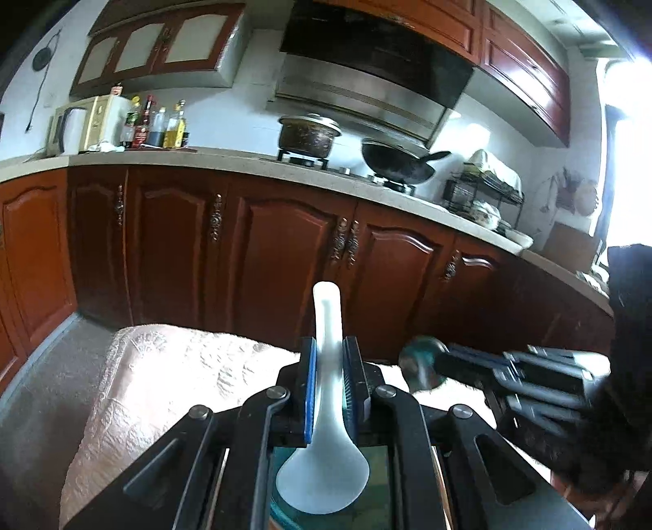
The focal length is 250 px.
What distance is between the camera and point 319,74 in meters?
0.894

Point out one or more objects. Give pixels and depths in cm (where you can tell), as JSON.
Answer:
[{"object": "black wok", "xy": [397, 164], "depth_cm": 87.0}, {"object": "white ceramic soup spoon", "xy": [326, 449], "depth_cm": 11.3}, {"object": "lidded pot", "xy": [308, 134], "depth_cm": 79.4}, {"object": "dish rack", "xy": [485, 199]}, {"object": "pale embossed cloth", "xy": [163, 378], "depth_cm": 22.3}, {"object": "metal spoon", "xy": [421, 365], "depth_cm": 15.4}]

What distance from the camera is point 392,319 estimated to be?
943 millimetres

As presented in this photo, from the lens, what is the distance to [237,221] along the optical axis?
0.738 m

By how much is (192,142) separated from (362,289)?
1.166 m

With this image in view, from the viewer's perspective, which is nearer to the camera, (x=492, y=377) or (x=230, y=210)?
(x=492, y=377)

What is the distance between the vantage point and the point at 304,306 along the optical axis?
88.4 centimetres

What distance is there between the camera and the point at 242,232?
29.66 inches

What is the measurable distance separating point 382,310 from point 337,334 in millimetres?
828

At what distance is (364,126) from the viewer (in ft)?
3.708

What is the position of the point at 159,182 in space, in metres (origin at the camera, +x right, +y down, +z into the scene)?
(-0.548, -0.323, 0.644)

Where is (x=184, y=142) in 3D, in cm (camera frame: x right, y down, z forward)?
(-67.0, -65.4, 91.5)

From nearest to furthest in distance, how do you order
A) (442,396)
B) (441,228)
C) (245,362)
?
(245,362) → (442,396) → (441,228)

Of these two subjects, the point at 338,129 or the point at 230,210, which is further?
the point at 338,129

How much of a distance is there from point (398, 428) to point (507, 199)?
162.7 centimetres

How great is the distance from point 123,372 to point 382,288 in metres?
0.809

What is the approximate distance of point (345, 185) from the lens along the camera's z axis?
2.323ft

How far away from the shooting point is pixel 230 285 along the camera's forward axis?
0.825m
